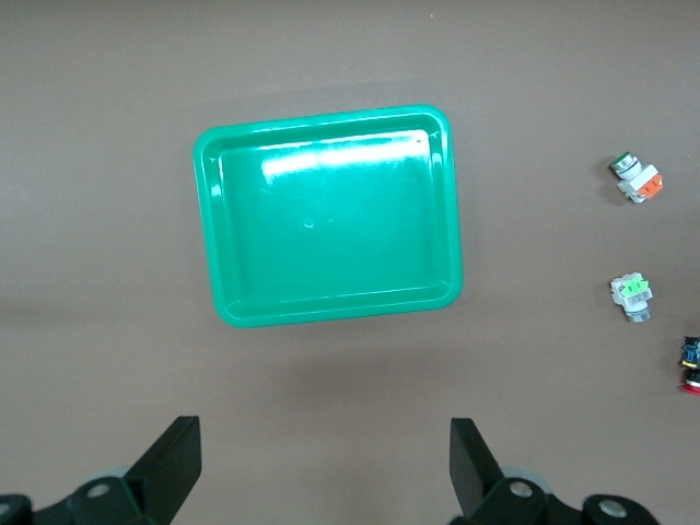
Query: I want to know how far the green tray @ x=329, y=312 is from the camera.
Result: 56.1 cm.
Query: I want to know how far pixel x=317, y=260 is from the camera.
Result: 58.1 cm.
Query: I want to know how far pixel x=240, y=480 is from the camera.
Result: 62.5 cm.
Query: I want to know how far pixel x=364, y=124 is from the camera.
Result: 54.3 cm.
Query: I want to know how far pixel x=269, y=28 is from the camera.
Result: 54.7 cm.
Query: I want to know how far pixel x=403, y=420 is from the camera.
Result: 61.0 cm.
